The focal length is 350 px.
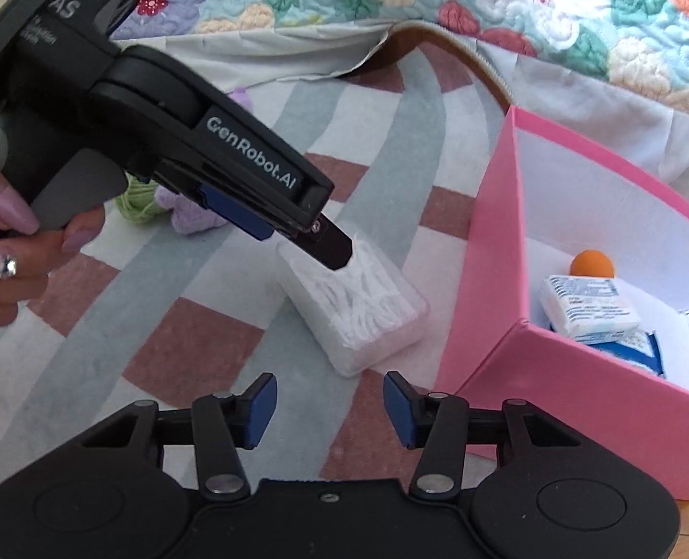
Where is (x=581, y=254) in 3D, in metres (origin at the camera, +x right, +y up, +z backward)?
(0.187, 0.022, -0.235)

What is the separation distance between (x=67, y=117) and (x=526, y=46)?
0.341m

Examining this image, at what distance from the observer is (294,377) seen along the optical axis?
0.630ft

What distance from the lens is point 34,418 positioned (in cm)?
14.9

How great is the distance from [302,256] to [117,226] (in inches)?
7.30

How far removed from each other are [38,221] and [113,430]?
0.257ft

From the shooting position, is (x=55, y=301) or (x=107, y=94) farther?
(x=55, y=301)

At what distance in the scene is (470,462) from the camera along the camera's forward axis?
15.9 cm

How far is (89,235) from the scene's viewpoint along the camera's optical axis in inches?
4.26

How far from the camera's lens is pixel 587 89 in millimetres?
232

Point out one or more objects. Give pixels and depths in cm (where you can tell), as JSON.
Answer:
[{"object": "blue packet", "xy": [641, 350]}, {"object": "swab box", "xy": [358, 312], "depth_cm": 19.5}, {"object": "pink box", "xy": [488, 302]}, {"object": "floral quilt", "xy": [426, 1], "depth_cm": 26.5}, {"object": "orange ball", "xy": [589, 264], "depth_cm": 22.5}, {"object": "white packet", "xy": [589, 307], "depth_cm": 18.1}]

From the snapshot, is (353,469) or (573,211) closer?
(353,469)

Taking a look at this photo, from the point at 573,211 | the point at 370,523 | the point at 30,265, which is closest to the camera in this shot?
the point at 370,523

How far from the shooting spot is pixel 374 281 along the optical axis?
0.684 feet

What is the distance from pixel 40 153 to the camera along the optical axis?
7.9 centimetres

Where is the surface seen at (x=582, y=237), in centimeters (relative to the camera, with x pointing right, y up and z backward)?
(20.8, 4.0, -25.9)

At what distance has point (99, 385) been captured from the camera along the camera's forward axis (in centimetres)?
17.4

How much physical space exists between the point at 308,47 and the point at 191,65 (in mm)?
155
